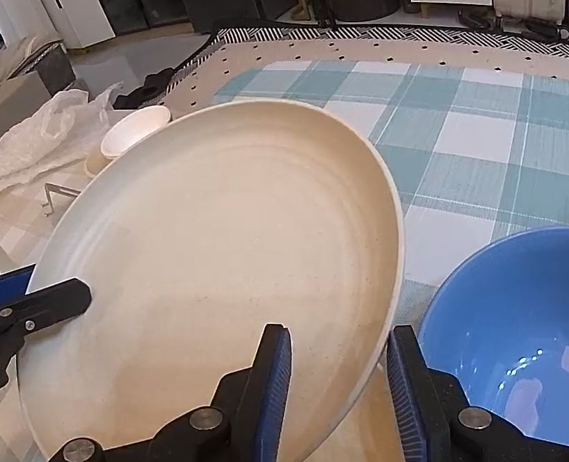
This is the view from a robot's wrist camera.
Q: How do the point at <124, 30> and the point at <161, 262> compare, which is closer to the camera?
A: The point at <161, 262>.
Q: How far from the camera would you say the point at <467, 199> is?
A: Roughly 0.388 metres.
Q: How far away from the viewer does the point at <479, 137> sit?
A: Roughly 0.441 metres.
